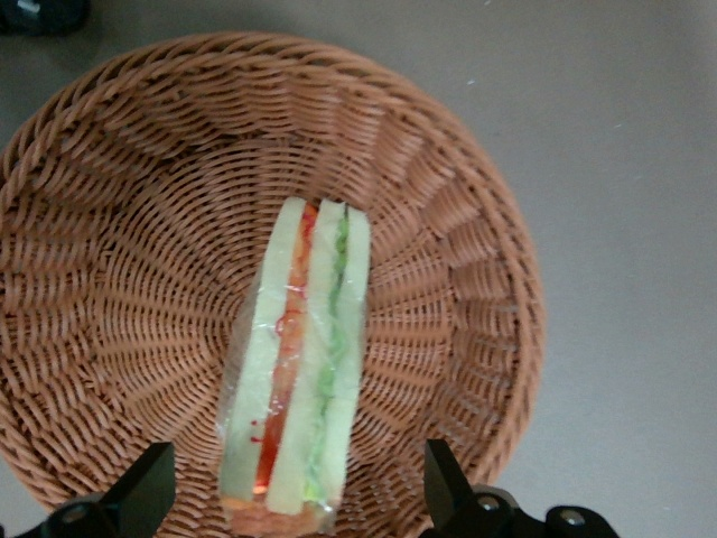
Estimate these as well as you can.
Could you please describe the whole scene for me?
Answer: A round, brown woven basket sits on a plain grey surface, seen from above. Inside it is a sandwich in clear wrapping, with pale bread and red and green layers of filling. Two black gripper fingers reach in from the bottom, and part of a dark object shows in the top left corner.
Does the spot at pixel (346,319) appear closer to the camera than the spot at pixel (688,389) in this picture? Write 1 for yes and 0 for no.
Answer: 1
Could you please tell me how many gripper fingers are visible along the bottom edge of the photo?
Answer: There are two gripper fingers visible along the bottom edge.
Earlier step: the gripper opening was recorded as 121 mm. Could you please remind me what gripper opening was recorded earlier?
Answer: 121 mm.
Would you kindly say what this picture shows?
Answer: The picture shows a wrapped sandwich lying in a round woven basket, with two black gripper fingers at the bottom edge.
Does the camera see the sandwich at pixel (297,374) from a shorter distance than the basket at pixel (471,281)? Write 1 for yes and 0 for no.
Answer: 1
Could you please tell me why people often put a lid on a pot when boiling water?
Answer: A lid keeps the heat in, so the water boils faster.
